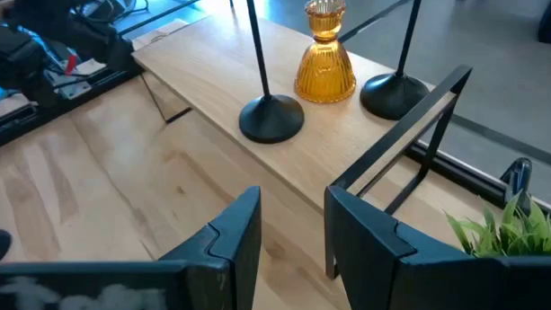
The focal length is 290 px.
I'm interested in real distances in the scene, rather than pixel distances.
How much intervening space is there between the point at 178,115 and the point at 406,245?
0.56 m

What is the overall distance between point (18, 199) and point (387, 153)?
1.862 feet

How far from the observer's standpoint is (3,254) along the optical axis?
0.41 m

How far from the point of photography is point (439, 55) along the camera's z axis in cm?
201.5

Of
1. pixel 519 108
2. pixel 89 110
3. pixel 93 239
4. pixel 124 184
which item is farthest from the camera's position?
pixel 519 108

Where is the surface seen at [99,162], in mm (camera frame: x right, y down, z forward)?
(-310, 13, 508)

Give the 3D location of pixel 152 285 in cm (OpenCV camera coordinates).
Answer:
(-1.4, 1.5, 3.3)

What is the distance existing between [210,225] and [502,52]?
249.9 centimetres

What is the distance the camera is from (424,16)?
7.811ft

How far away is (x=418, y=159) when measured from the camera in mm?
422

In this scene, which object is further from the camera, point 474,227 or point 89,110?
point 89,110

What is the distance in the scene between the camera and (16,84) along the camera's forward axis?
52.7 cm

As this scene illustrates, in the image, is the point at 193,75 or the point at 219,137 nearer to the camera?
the point at 193,75

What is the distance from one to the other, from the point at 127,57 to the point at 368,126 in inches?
17.14

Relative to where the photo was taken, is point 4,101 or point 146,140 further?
point 4,101

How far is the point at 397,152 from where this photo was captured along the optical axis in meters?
0.27

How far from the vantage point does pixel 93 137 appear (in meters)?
0.55

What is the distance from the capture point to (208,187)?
0.45 meters

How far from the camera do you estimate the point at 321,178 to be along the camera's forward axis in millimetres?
259

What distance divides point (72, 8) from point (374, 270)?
21.99 inches

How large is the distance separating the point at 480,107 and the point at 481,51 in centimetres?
59.8

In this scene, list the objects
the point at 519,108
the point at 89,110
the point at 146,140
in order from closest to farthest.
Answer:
1. the point at 146,140
2. the point at 89,110
3. the point at 519,108

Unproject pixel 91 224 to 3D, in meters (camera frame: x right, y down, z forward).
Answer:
(-0.272, 0.102, 0.425)
